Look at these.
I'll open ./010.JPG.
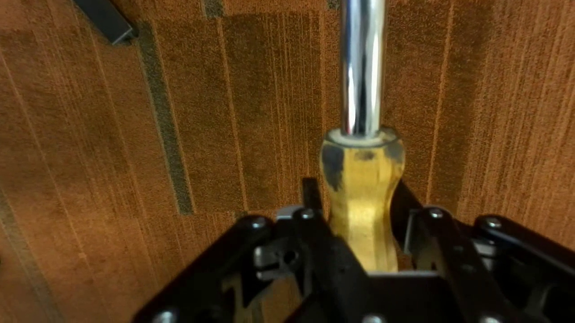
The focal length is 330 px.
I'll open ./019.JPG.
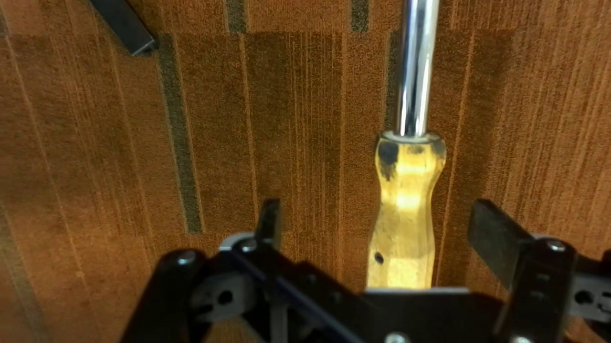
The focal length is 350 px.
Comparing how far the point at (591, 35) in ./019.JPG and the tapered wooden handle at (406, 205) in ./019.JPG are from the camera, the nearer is the tapered wooden handle at (406, 205) in ./019.JPG.
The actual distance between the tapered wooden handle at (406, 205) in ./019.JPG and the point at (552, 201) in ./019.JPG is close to 123.9 centimeters.
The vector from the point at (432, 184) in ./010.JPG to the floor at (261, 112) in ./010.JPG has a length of 61.5 centimeters.
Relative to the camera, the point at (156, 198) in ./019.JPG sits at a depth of 108.8 centimeters.
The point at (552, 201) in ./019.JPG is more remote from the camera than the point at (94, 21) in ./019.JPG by 25.0 centimeters.
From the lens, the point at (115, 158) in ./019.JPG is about 103.5 centimeters away.
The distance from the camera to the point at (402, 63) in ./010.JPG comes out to 92.8 centimeters.
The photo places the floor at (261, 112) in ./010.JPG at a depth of 97.8 centimeters.
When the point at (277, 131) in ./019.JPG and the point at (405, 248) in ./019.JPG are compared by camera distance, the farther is the point at (277, 131) in ./019.JPG.
